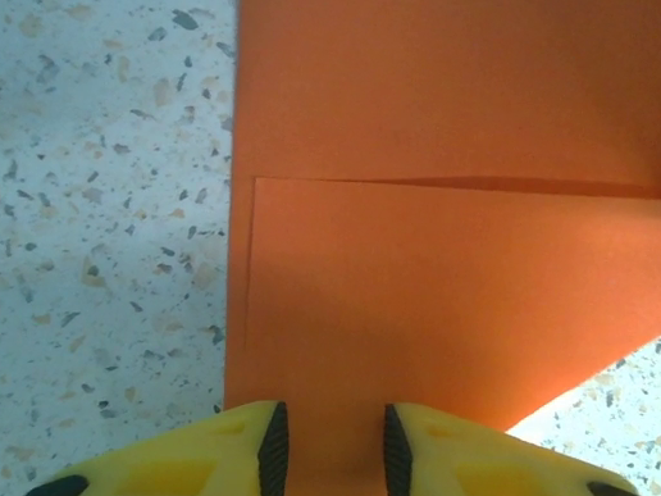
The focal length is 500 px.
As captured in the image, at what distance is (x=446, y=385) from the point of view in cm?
10.1

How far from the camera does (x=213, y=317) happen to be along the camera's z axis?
0.314ft

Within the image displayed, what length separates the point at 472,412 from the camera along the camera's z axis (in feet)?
0.33

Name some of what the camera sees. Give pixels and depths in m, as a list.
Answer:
- paper (457, 128): 0.099 m

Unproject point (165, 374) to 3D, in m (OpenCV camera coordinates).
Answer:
(-0.031, 0.024, 0.094)

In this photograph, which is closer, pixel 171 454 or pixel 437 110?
pixel 171 454

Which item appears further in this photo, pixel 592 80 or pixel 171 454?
pixel 592 80

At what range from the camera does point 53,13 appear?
92 mm

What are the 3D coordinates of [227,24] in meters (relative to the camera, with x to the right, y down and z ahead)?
(-0.020, -0.044, 0.097)

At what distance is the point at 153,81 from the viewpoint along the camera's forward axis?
0.310ft

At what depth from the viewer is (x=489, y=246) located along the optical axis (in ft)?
0.33

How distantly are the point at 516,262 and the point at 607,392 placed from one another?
38mm

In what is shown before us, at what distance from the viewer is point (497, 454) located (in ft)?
0.23

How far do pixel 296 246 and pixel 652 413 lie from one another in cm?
8.7

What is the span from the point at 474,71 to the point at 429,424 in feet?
0.22

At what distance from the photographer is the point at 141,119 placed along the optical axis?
0.09 meters

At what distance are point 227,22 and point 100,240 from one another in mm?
49
